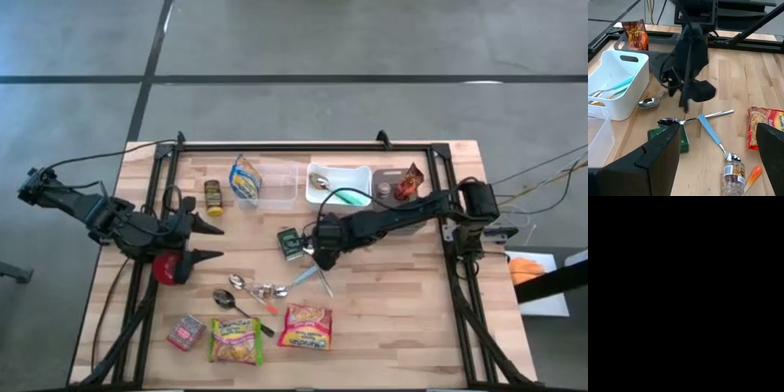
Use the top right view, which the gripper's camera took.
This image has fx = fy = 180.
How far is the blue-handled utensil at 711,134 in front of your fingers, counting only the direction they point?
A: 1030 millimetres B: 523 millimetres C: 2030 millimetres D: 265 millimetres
D: 265 millimetres
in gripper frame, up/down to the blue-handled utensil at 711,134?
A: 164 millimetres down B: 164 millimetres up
A: 164 millimetres down
